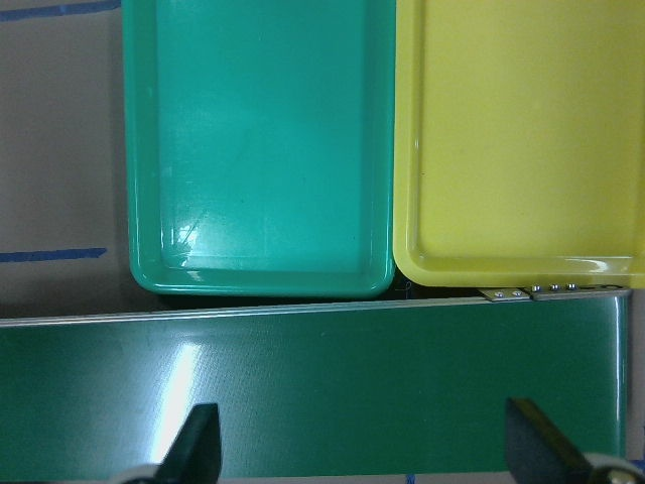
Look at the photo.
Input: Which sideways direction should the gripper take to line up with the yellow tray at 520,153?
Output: Right.
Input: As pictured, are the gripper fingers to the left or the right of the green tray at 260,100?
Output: Right.
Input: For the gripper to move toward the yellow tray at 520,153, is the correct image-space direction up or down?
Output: Up.
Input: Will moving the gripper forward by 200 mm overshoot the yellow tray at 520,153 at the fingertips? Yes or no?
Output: No.
